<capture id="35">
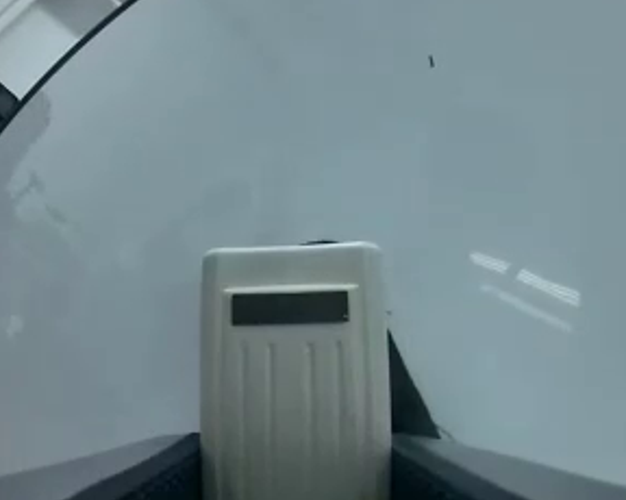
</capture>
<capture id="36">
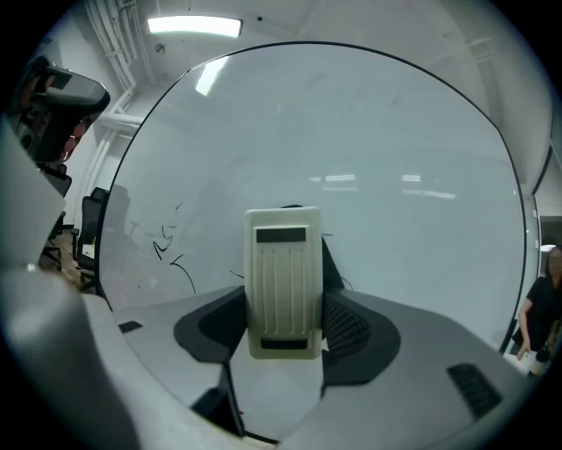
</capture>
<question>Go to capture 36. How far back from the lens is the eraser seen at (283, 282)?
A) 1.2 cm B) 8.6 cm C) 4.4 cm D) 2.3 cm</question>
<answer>B</answer>
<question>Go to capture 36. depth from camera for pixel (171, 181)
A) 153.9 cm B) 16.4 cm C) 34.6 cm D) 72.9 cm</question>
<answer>B</answer>
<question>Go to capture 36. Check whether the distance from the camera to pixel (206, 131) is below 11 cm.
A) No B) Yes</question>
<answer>A</answer>
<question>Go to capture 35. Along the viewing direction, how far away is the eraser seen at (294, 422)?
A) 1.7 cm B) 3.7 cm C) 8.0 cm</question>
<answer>C</answer>
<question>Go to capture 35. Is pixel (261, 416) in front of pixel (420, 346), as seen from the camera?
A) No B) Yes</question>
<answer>B</answer>
